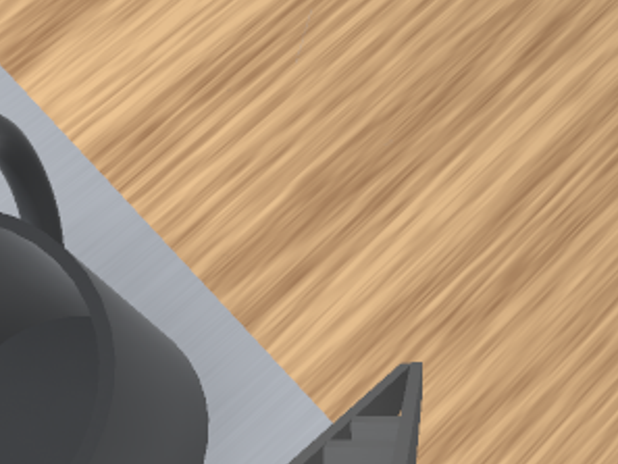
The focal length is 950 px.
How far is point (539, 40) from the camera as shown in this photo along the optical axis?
0.997 ft

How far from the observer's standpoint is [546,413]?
26.6cm

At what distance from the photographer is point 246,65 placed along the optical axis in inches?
12.24

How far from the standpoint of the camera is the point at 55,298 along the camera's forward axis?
0.874 feet

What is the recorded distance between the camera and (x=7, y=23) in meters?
0.323

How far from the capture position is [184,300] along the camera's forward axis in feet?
0.944

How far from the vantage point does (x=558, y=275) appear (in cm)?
27.9
